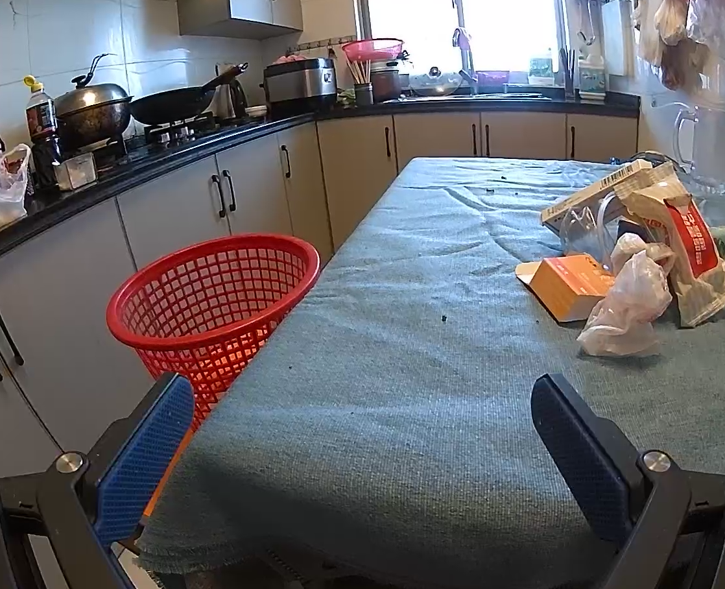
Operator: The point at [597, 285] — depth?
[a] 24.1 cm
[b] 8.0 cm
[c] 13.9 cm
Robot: [a]
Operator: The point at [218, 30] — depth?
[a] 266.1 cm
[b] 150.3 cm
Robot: [b]
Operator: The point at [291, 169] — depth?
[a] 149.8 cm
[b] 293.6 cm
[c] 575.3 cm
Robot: [a]
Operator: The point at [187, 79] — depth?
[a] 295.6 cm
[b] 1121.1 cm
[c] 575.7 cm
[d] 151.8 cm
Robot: [d]
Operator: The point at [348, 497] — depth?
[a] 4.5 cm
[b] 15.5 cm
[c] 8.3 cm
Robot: [b]
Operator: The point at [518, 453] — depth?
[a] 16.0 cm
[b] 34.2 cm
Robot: [a]
